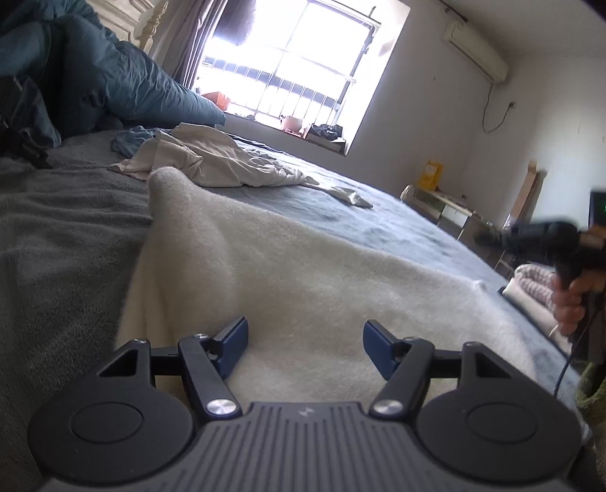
- Estimate how far from the lens the spot at (286, 136) is. Roughly is fine.
- Around 7 ft.
- What is the distance between the camera and the spot at (344, 34)? Roughly is fine.
- That's 8 ft.
- How far is the spot at (474, 54) from where the picture was taken? Roughly is fine.
- Looks like 6 ft.
